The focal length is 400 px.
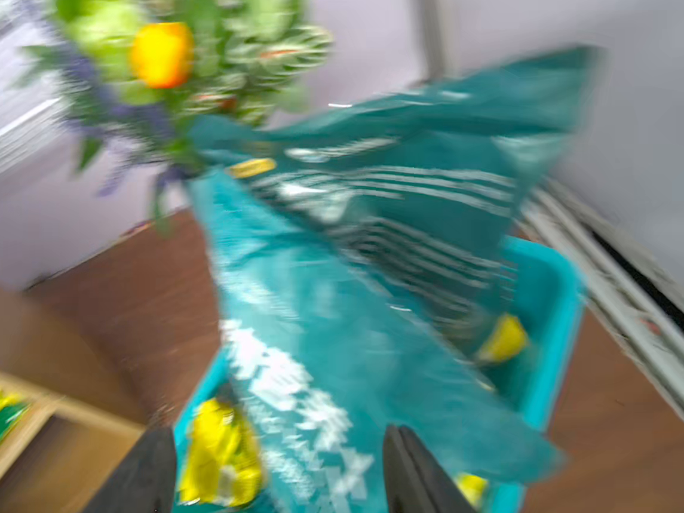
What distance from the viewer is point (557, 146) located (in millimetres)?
185

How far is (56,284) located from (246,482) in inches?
22.10

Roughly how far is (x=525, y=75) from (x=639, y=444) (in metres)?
0.34

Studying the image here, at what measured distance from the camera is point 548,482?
388 millimetres

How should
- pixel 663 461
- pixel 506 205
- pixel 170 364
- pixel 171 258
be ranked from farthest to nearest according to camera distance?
pixel 171 258 > pixel 170 364 > pixel 663 461 > pixel 506 205

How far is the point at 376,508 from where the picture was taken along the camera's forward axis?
0.633 ft

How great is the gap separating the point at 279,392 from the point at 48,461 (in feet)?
1.55

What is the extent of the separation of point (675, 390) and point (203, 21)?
46.9 cm

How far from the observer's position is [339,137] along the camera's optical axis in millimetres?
214

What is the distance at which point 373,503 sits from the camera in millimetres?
193

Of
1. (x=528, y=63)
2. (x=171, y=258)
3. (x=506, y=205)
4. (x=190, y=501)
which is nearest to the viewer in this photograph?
(x=528, y=63)

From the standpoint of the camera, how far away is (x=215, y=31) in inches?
10.09

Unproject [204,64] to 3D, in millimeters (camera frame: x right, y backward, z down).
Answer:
(-96, -258, -125)

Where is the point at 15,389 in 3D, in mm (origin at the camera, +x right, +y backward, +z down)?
(-279, -308, 107)

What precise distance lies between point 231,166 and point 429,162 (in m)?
0.12

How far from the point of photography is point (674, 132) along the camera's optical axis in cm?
36.6

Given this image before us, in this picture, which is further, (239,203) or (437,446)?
(239,203)

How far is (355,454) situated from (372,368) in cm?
4.0

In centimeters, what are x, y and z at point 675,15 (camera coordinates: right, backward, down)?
(22.7, -31.5, -15.8)

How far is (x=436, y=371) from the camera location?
17.8 centimetres

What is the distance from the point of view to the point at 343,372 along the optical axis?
0.20 metres

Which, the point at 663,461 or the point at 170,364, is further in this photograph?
the point at 170,364
